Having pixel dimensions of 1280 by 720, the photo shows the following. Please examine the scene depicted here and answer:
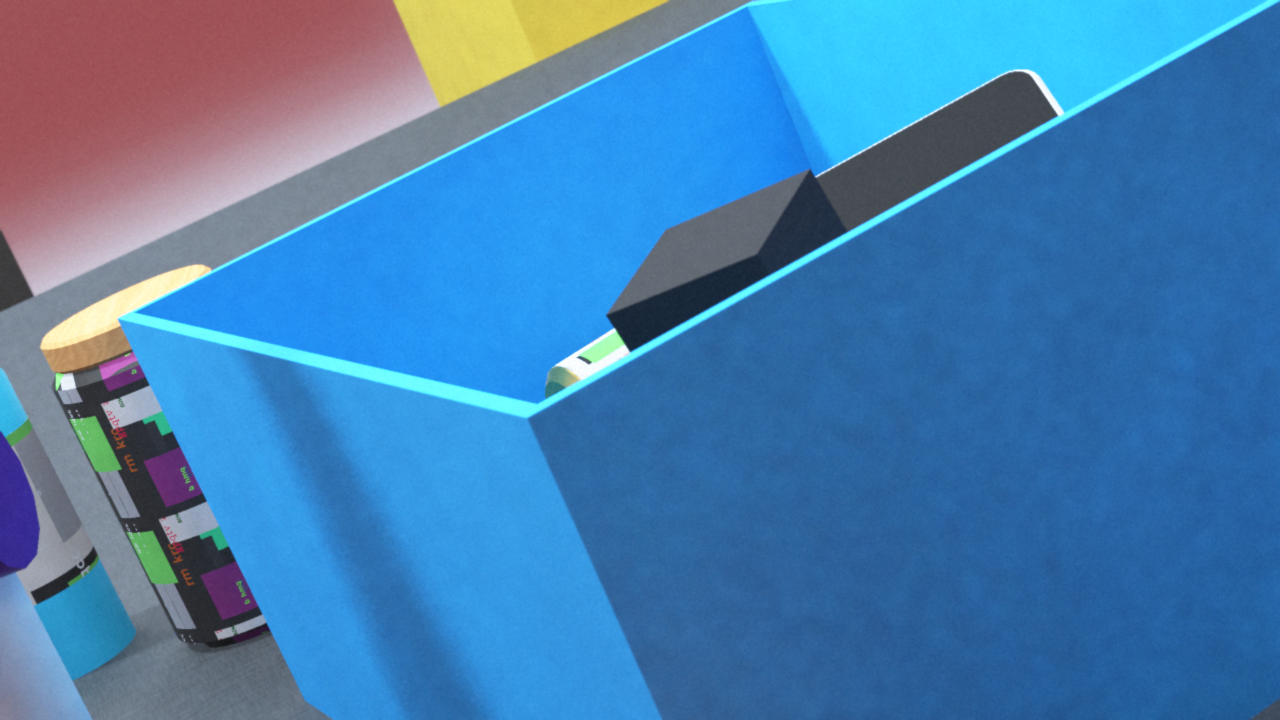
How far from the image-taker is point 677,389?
54.4cm

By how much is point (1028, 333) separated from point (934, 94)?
32.4 cm

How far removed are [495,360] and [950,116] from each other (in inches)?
10.74

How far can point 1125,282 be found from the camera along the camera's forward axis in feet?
1.959

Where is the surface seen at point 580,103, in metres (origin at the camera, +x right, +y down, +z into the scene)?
(-0.024, -0.105, 0.958)

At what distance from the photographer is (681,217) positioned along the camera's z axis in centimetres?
98.2

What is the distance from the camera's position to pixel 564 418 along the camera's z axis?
532 mm

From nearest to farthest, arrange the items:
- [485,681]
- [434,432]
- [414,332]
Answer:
[434,432] → [485,681] → [414,332]

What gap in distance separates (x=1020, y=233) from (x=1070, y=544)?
8.1 cm

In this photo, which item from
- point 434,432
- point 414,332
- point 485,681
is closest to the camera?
point 434,432

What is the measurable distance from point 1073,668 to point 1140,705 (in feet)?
0.080

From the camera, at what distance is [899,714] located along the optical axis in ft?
1.893

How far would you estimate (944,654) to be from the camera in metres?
0.582

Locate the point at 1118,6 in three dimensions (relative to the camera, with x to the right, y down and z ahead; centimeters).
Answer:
(15.7, -11.6, 77.2)

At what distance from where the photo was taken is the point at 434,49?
3.044 metres

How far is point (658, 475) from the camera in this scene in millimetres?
544

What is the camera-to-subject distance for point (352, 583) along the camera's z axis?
0.759m

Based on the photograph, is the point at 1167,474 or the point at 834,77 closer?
the point at 1167,474

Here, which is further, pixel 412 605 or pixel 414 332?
pixel 414 332

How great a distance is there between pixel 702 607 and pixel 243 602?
1.667 feet

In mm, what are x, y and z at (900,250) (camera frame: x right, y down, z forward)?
(63, -26, 568)

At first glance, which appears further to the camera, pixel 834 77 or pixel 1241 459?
pixel 834 77

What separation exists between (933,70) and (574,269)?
173mm
